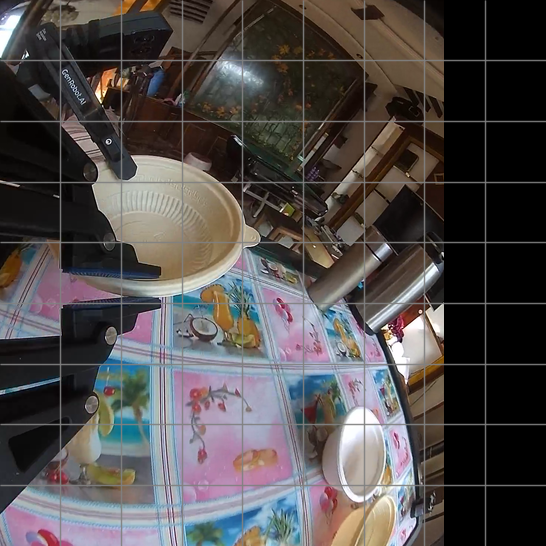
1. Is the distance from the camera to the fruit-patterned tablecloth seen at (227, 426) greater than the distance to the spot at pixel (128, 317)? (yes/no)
Yes.
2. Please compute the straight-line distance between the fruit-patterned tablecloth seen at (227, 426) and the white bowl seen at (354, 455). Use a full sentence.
The Euclidean distance from the fruit-patterned tablecloth seen at (227, 426) to the white bowl seen at (354, 455) measures 215mm.
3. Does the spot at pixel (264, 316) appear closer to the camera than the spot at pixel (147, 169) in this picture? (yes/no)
No.
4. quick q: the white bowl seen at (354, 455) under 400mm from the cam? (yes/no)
Yes.
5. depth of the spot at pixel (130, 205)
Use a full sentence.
Relative to the camera, the spot at pixel (130, 205) sits at a depth of 190mm.
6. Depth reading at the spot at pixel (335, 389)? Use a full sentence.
The spot at pixel (335, 389) appears at a camera distance of 283mm.
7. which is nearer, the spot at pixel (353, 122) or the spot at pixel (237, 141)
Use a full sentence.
Between the spot at pixel (353, 122) and the spot at pixel (237, 141), the one that comes first in depth is the spot at pixel (237, 141).
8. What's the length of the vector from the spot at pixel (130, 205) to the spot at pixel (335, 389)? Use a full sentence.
The 3D distance between the spot at pixel (130, 205) and the spot at pixel (335, 389) comes to 364mm.
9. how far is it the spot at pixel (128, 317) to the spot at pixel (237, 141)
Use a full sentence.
Taking depth into account, the spot at pixel (128, 317) and the spot at pixel (237, 141) are 2125mm apart.
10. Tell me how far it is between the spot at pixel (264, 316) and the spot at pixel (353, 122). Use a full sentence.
The segment joining the spot at pixel (264, 316) and the spot at pixel (353, 122) has a length of 3879mm.
